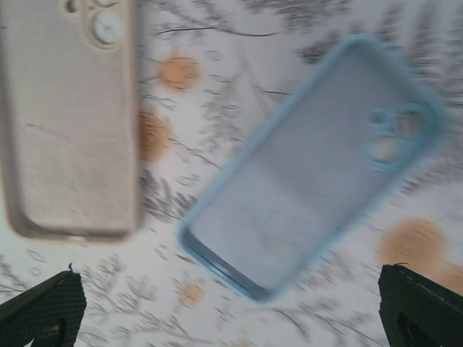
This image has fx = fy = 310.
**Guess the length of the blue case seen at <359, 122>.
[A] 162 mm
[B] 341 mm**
[A]

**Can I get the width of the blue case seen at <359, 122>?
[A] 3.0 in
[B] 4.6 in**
[A]

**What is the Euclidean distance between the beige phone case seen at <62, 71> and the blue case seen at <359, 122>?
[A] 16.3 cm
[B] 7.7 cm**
[A]

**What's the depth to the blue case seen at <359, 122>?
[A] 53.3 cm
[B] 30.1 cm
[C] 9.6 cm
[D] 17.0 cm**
[D]

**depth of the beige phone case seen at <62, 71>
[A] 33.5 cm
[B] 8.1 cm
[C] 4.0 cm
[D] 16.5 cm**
[D]

